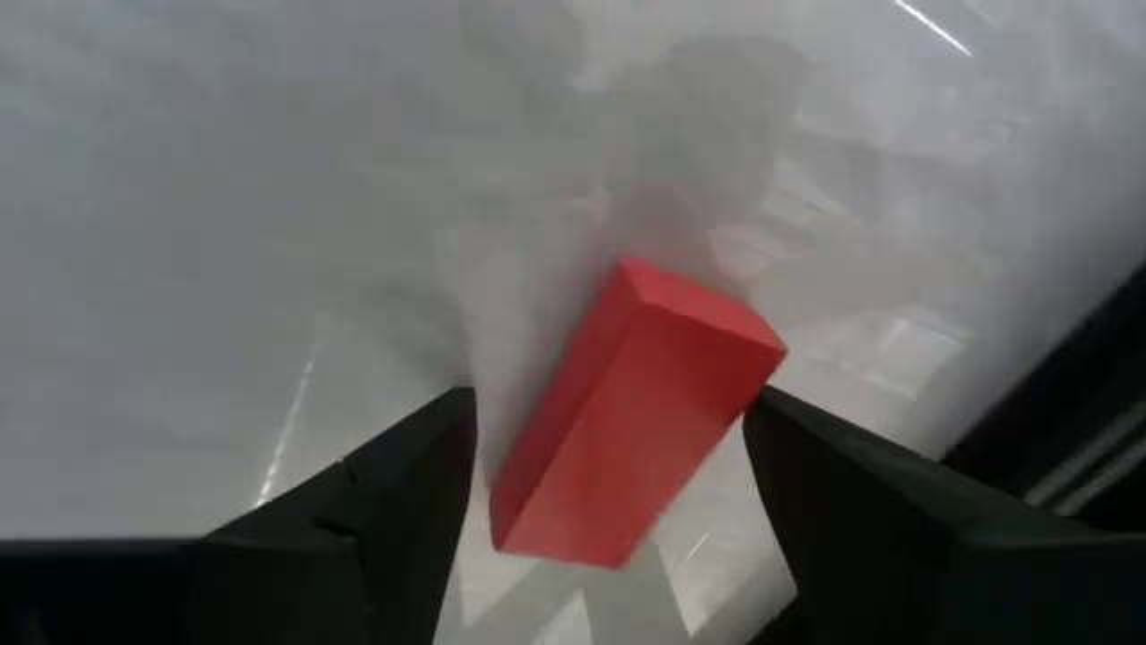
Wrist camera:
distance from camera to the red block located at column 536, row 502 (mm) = 110
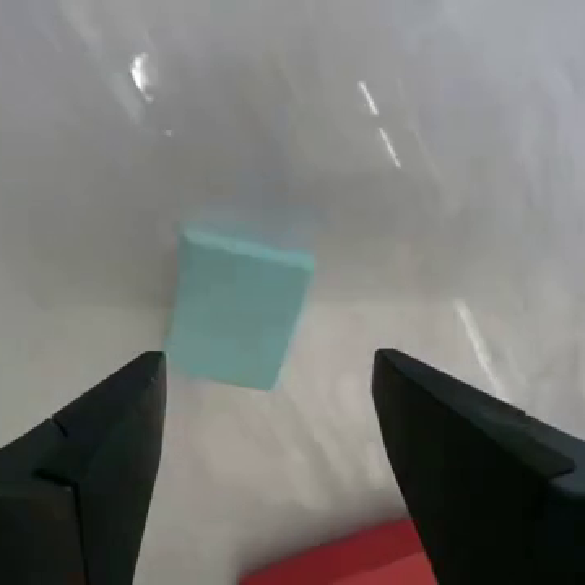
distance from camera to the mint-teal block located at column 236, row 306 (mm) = 132
